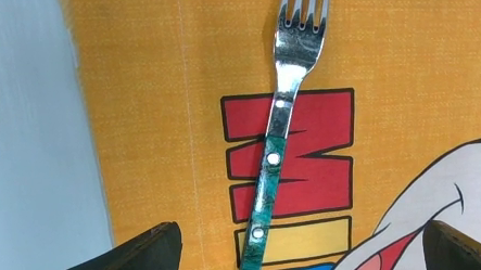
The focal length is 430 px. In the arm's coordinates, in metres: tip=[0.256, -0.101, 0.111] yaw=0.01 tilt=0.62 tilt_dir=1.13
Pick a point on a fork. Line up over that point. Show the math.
Fork: pixel (300, 30)
Spot straight below the gripper: (250, 159)
Offset right in the image: about 0.025 m
Offset up in the image: about 0.068 m
Image right, in the arm's axes = (cos(yaw), sin(yaw)) = (cos(0.01), sin(0.01)) = (1.000, 0.010)
Image up, in the arm's axes = (-sin(yaw), cos(yaw)) = (-0.010, 1.000)
Move = offset right * image right + offset up * image up = 0.025 * (1.000, 0.010) + 0.068 * (-0.010, 1.000) = (0.024, 0.068) m
Goal = tip + move = (0.256, -0.101) + (0.024, 0.068) = (0.280, -0.033) m
Length of the move = sqrt(0.024^2 + 0.068^2) = 0.072 m
Already lined up (within 0.02 m)? 0.072 >= 0.02, so no
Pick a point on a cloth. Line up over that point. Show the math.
Cloth: pixel (467, 101)
Spot straight below the gripper: (250, 159)
Offset right in the image: about 0.137 m
Offset up in the image: about 0.027 m
Image right, in the arm's axes = (cos(yaw), sin(yaw)) = (cos(0.01), sin(0.01)) = (1.000, 0.010)
Image up, in the arm's axes = (-sin(yaw), cos(yaw)) = (-0.010, 1.000)
Move = offset right * image right + offset up * image up = 0.137 * (1.000, 0.010) + 0.027 * (-0.010, 1.000) = (0.137, 0.028) m
Goal = tip + move = (0.256, -0.101) + (0.137, 0.028) = (0.393, -0.073) m
Length of the move = sqrt(0.137^2 + 0.028^2) = 0.140 m
Already lined up (within 0.02 m)? 0.140 >= 0.02, so no
